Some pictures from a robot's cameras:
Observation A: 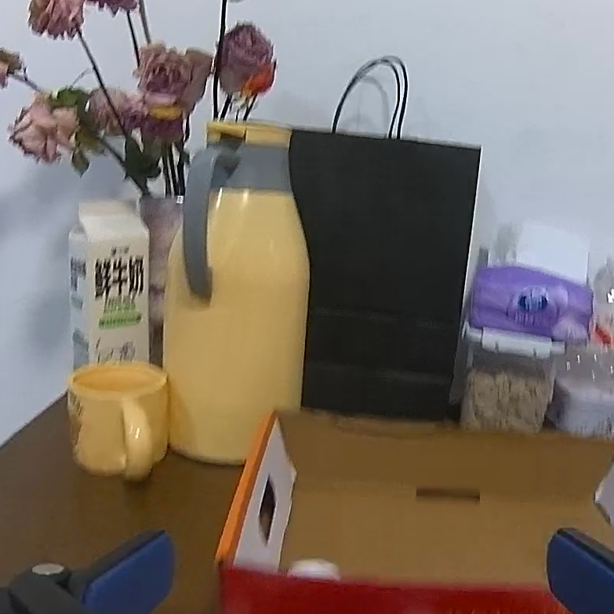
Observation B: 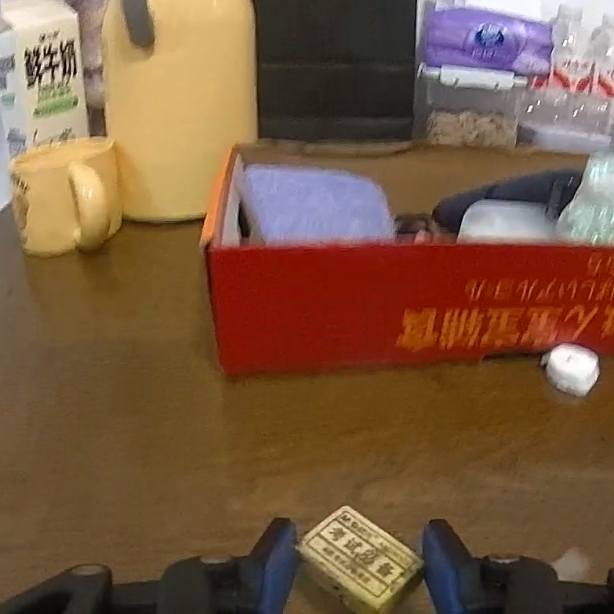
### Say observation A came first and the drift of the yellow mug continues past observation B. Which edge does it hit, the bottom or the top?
The top.

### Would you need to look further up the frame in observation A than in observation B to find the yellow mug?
No.

